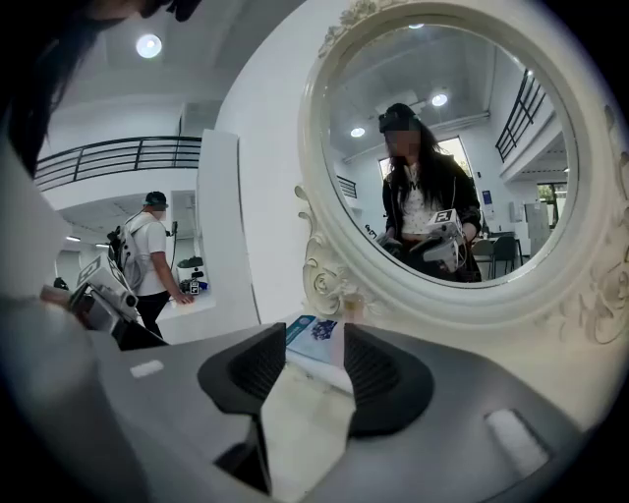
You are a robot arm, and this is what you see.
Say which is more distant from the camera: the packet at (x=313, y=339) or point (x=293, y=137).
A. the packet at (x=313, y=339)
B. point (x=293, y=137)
B
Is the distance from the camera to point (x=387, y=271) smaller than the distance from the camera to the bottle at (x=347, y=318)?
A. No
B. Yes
B
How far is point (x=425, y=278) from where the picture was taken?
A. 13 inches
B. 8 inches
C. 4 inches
B
